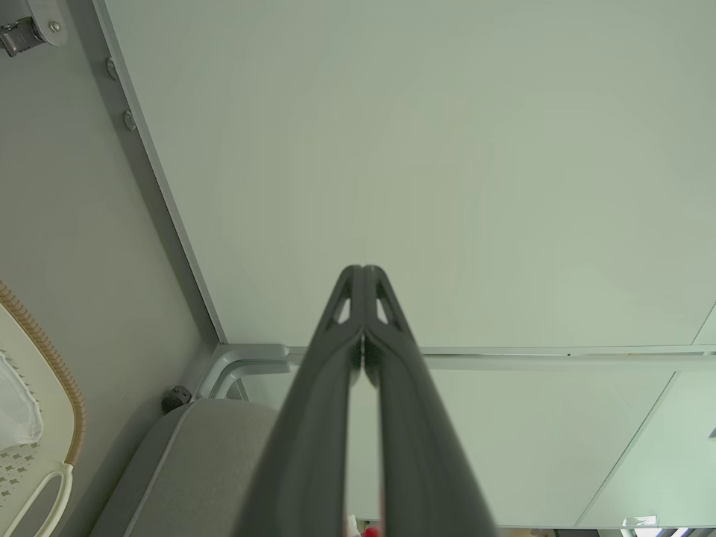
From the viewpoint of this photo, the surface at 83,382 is 58.6 cm away.
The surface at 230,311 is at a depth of 86.8 cm.
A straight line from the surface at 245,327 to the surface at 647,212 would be 88.2 cm long.
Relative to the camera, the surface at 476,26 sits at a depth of 55.7 cm.
